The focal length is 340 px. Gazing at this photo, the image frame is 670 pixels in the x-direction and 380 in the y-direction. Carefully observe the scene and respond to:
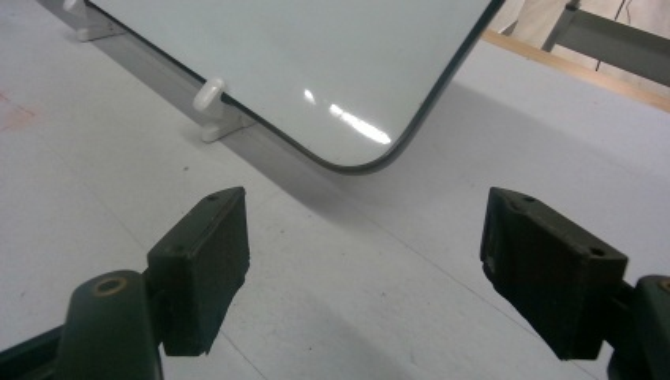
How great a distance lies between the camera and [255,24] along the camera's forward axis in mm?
202

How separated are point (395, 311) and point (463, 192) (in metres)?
0.095

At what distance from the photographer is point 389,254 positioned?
0.177 m

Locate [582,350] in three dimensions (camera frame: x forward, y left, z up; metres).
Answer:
(0.071, -0.051, -0.033)

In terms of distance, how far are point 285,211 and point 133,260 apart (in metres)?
0.076

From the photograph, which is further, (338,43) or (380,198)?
(380,198)

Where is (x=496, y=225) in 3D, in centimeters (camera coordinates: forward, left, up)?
(9.2, -4.4, -1.0)

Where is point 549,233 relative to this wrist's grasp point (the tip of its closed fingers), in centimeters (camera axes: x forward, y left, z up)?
(-3.7, -3.8, -0.3)

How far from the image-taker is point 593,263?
6.6 centimetres

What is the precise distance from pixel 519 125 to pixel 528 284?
0.228 metres

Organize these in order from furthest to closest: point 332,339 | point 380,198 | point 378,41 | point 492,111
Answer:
point 492,111
point 380,198
point 378,41
point 332,339

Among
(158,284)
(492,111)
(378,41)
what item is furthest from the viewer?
(492,111)

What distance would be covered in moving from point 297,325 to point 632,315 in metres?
0.115

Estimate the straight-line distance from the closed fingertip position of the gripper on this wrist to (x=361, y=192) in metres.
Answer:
0.092

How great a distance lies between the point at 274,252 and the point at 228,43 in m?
0.129

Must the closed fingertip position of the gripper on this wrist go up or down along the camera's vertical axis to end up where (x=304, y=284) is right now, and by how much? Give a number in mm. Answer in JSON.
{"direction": "down", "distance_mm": 38}

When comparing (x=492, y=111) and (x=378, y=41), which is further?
(x=492, y=111)

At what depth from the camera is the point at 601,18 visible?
133.9cm

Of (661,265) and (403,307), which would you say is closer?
(403,307)

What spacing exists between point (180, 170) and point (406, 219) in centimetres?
13.3

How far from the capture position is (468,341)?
0.495 feet

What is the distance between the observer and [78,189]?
7.17 inches

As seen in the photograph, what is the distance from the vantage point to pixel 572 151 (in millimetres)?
259

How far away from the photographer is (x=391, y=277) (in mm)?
168

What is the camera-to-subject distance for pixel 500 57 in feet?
1.163

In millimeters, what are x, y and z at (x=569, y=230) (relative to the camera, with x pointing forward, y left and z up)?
(74, -51, -9)

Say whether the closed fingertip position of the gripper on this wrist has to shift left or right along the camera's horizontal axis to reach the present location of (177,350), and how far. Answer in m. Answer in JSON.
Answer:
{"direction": "left", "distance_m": 0.041}
